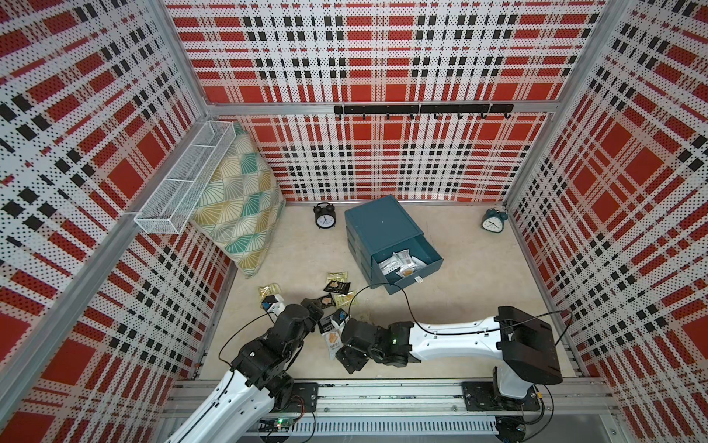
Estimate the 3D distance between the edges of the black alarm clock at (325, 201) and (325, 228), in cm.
11.8
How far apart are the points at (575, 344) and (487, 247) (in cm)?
41.6
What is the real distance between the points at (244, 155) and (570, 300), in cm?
121.1
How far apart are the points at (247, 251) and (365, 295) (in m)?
0.443
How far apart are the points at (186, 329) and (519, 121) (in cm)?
131.9
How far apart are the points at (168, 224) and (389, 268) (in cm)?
57.2
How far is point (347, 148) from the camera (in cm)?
108.3
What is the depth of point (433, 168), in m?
1.168
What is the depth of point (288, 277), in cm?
101.5
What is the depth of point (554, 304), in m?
0.984
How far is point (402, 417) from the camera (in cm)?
72.9
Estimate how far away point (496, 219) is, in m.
1.092
